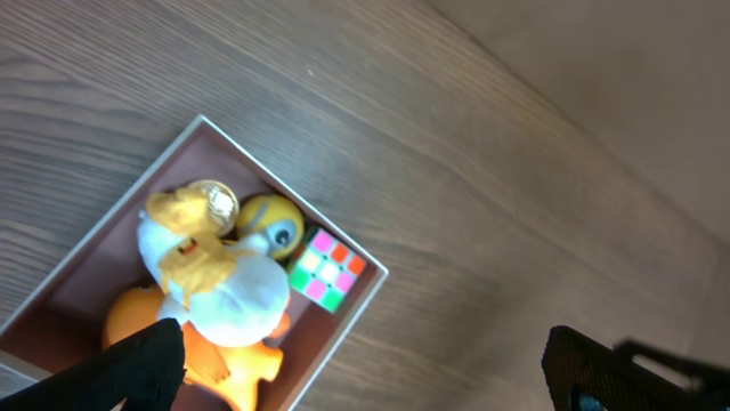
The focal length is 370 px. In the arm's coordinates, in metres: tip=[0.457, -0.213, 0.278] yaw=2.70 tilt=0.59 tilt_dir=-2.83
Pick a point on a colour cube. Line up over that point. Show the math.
Colour cube: pixel (325, 267)
Going straight down, the gripper lands at: (240, 230)
Offset right in the picture ~ 0.069 m
Offset up in the picture ~ -0.035 m
Picture right, in the arm's axes = (cos(yaw), sin(yaw)) = (cos(2.70), sin(2.70)) = (-0.904, 0.427)
Picture up, in the arm's axes = (-sin(yaw), cos(yaw)) = (-0.427, -0.904)
Move = offset right * picture right + offset up * picture up = 0.069 * (-0.904, 0.427) + (-0.035) * (-0.427, -0.904) = (-0.047, 0.061) m
Target = tip + move = (0.457, -0.213) + (-0.047, 0.061) = (0.410, -0.152) m
Distance to move = sqrt((-0.047)**2 + 0.061**2) = 0.077 m
Lined up to begin with (within 0.02 m)? 0.077 >= 0.02, so no
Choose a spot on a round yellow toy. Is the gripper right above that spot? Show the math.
Round yellow toy: pixel (269, 217)
Going straight down, the gripper lands at: (240, 230)
Offset right in the picture ~ 0.021 m
Offset up in the picture ~ 0.011 m
Picture right, in the arm's axes = (cos(yaw), sin(yaw)) = (cos(2.70), sin(2.70)) = (-0.904, 0.427)
Picture up, in the arm's axes = (-sin(yaw), cos(yaw)) = (-0.427, -0.904)
Move = offset right * picture right + offset up * picture up = 0.021 * (-0.904, 0.427) + 0.011 * (-0.427, -0.904) = (-0.024, -0.001) m
Target = tip + move = (0.457, -0.213) + (-0.024, -0.001) = (0.433, -0.214) m
Distance to move = sqrt((-0.024)**2 + (-0.001)**2) = 0.024 m
Lined up (within 0.02 m)? 0.024 >= 0.02, so no
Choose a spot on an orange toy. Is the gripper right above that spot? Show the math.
Orange toy: pixel (226, 369)
Going straight down, the gripper lands at: (240, 230)
Offset right in the picture ~ -0.016 m
Offset up in the picture ~ -0.106 m
Picture right, in the arm's axes = (cos(yaw), sin(yaw)) = (cos(2.70), sin(2.70)) = (-0.904, 0.427)
Picture up, in the arm's axes = (-sin(yaw), cos(yaw)) = (-0.427, -0.904)
Move = offset right * picture right + offset up * picture up = -0.016 * (-0.904, 0.427) + (-0.106) * (-0.427, -0.904) = (0.060, 0.089) m
Target = tip + move = (0.457, -0.213) + (0.060, 0.089) = (0.517, -0.124) m
Distance to move = sqrt(0.060**2 + 0.089**2) = 0.107 m
Lined up (within 0.02 m)? 0.107 >= 0.02, so no
